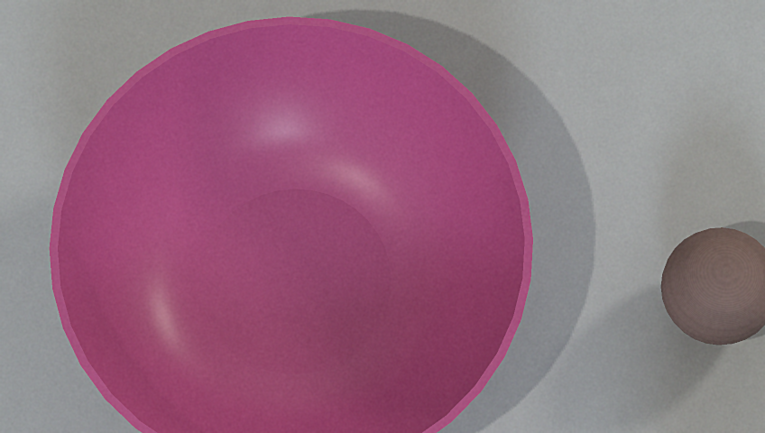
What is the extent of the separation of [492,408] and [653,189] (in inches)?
4.09

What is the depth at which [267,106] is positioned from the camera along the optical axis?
3.633 feet

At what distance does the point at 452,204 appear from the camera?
3.598 ft

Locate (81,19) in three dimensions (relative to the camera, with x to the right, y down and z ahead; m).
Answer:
(-0.115, -0.075, 1.139)

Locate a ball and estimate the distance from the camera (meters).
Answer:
[716, 286], 1.065 meters

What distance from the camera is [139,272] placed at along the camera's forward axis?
43.13 inches

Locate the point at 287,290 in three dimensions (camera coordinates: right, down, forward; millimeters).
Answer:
(-35, 27, 1104)

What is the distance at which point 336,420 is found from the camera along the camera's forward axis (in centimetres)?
107.9

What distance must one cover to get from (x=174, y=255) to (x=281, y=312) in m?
0.04

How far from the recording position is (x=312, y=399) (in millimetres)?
1090

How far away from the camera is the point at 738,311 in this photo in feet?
3.50

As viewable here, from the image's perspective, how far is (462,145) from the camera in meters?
1.09

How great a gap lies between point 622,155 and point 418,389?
0.12m

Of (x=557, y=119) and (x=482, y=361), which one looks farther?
(x=557, y=119)

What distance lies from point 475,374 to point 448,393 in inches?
0.55

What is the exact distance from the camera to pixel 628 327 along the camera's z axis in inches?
43.45

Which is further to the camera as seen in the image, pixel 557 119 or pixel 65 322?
pixel 557 119
